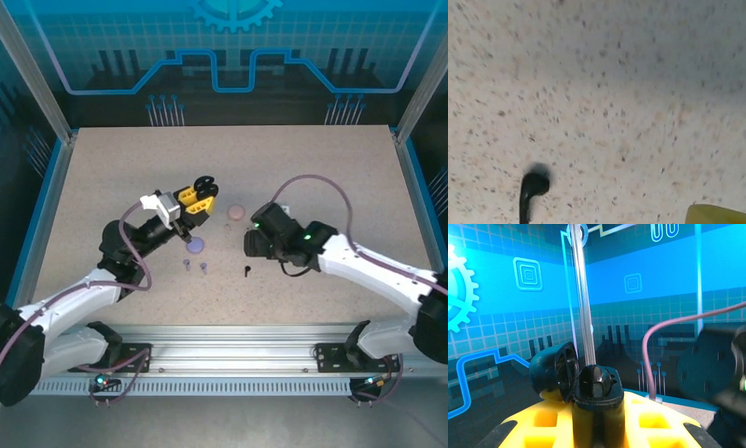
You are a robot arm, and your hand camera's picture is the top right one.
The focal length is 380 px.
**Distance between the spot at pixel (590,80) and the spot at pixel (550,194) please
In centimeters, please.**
roughly 7.0 cm

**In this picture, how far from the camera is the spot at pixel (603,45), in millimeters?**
roughly 219 mm

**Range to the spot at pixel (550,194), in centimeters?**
roughly 22.2 cm

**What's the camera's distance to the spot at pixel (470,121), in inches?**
roughly 8.9 in

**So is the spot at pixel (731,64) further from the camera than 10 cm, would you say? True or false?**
true

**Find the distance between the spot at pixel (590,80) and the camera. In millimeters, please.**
roughly 220 mm

